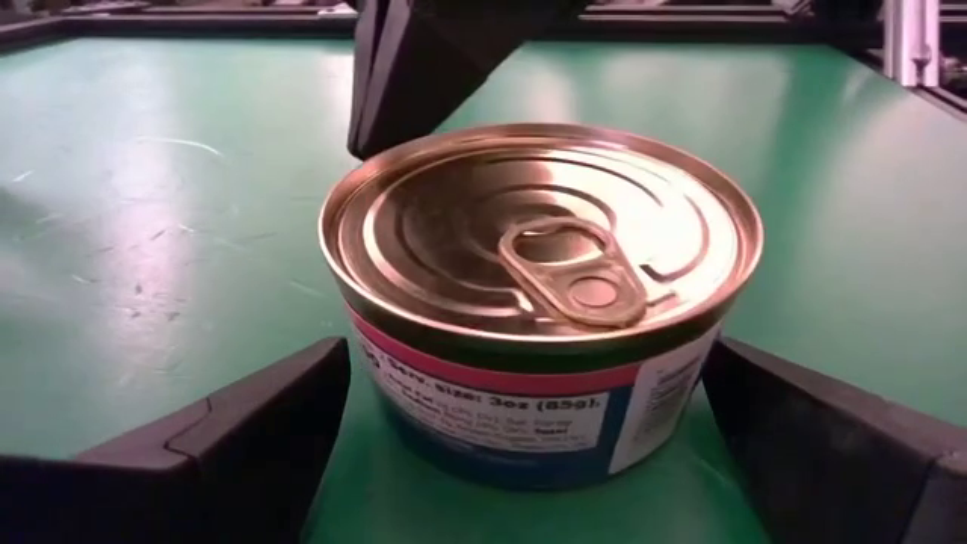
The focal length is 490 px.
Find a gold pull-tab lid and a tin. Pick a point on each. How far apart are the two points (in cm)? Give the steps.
Gold pull-tab lid: at (590, 286), depth ≈ 7.9 cm
Tin: at (541, 248), depth ≈ 8.8 cm
Offset across the image ≈ 1.0 cm
Depth offset = 8.8 − 7.9 = 0.9 cm
Straight-line distance = √(offset across the image² + depth offset²) = √(1.0² + 0.9²) = 1.3 cm
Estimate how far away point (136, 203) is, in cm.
20.1
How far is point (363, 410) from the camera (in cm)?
11.5
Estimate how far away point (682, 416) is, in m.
0.106
